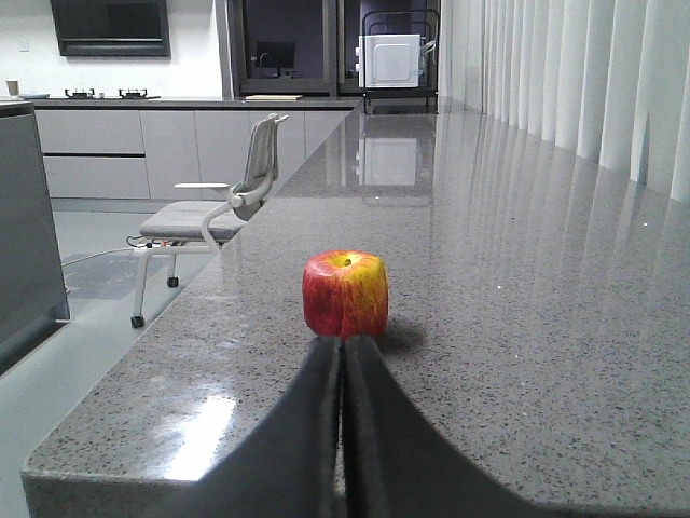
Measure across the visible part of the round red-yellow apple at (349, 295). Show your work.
True span ≈ 6.4 cm
Edges: (302, 295), (388, 295)
Span in the image = 388 - 302 = 86 px
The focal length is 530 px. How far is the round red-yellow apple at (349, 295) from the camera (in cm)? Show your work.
Depth = focal length * true span / span in the image = 530 * 6.4 / 86 = 39.4 cm
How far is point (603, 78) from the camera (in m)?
1.195
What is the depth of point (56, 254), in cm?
231.0
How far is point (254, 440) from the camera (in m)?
0.079
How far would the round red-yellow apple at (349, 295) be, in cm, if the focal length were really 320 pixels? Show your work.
Depth = focal length * true span / span in the image = 320 * 6.4 / 86 = 23.8 cm
